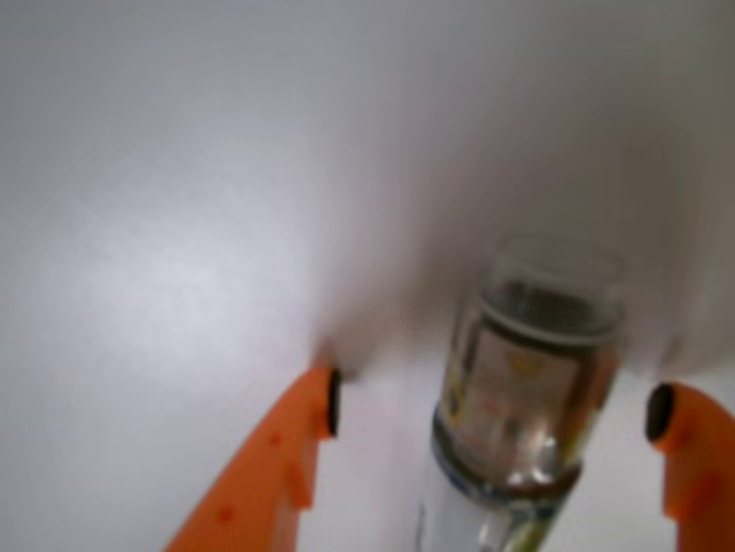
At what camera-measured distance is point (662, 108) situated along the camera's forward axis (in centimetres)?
8.0

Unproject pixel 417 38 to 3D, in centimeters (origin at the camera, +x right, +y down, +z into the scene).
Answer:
(0.8, -5.0, 8.0)

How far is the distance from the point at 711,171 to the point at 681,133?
11 millimetres

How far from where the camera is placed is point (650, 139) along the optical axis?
0.083 meters

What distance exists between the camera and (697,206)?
86 mm

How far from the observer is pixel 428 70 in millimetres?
82

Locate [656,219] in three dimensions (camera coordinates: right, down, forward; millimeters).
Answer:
(61, -14, 87)

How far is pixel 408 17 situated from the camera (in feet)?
0.261

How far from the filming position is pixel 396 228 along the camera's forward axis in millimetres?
93

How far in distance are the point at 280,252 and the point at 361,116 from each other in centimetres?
3.7

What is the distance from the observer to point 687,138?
8.2cm

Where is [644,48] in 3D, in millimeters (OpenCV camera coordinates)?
(53, -47, 77)

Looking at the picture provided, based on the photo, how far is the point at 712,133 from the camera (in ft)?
0.266

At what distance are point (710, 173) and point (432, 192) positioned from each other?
0.194 ft

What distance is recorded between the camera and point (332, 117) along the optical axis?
87 millimetres
